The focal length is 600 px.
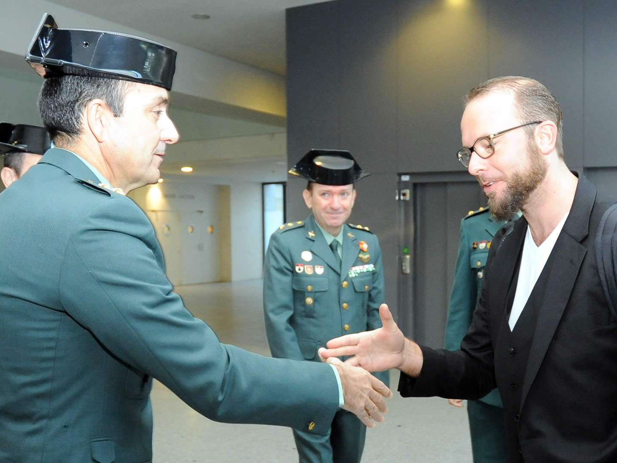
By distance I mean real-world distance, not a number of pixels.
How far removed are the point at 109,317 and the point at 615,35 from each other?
18.7ft

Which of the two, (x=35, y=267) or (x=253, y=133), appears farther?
(x=253, y=133)

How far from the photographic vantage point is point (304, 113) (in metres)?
7.03

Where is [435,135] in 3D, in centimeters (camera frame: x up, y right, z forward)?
(101, 134, 625)

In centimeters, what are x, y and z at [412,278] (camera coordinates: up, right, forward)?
(-52, 116, 662)

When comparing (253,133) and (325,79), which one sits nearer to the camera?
(325,79)

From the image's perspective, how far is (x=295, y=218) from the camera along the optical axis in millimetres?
7147

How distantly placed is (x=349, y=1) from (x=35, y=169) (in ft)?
19.8

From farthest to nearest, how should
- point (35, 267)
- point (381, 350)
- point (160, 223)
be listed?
point (160, 223) → point (381, 350) → point (35, 267)

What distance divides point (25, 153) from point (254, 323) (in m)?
7.00

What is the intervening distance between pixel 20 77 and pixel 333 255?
324 inches

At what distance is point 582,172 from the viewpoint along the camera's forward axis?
556 cm

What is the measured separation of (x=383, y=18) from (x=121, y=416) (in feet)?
19.9

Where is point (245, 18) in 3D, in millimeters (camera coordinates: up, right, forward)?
(2611, -765, 7391)

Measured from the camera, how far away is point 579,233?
1490mm

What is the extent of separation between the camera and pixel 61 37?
135 cm

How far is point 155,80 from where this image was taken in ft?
4.71

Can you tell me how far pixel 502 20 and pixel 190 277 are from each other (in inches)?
494

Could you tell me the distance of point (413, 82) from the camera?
636cm

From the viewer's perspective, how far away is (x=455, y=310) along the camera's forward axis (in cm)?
300

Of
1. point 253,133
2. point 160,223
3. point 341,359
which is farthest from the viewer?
point 160,223

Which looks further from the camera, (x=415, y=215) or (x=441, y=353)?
(x=415, y=215)

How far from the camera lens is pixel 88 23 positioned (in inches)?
287
